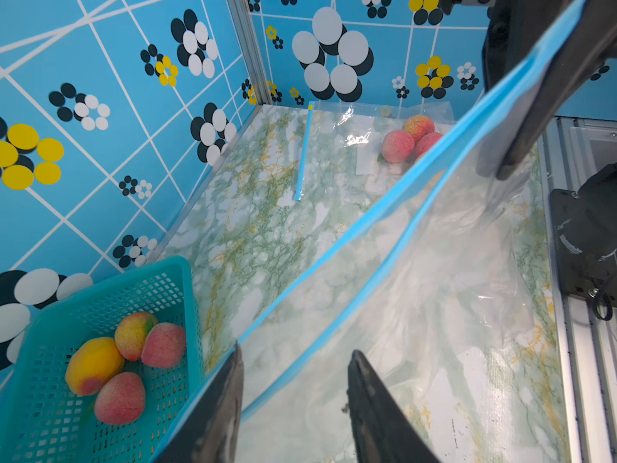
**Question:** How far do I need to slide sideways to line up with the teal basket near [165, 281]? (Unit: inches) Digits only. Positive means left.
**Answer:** +8.6

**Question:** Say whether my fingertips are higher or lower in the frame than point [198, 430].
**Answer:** higher

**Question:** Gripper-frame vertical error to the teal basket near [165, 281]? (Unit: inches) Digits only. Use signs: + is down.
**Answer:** +8.2

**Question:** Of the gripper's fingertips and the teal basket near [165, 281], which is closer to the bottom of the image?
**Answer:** the gripper's fingertips

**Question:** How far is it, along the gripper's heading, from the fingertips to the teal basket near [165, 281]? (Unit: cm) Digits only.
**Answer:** 29.6

